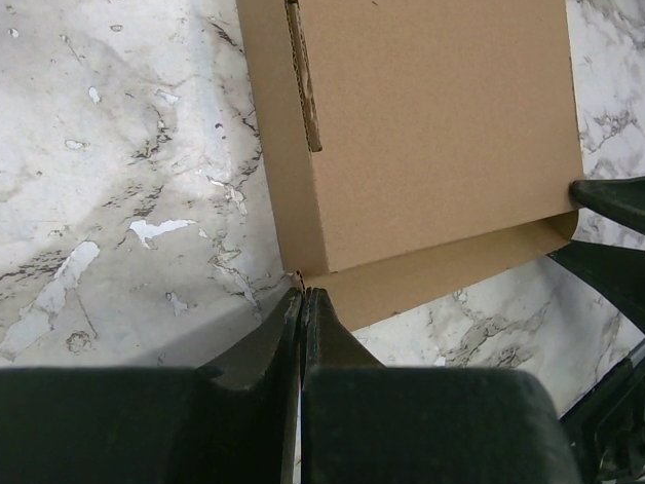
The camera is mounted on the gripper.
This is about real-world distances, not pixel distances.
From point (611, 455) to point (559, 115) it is 26.5 centimetres.
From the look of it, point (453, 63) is 17.4 centimetres from the camera.
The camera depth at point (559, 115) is 22.6 centimetres.
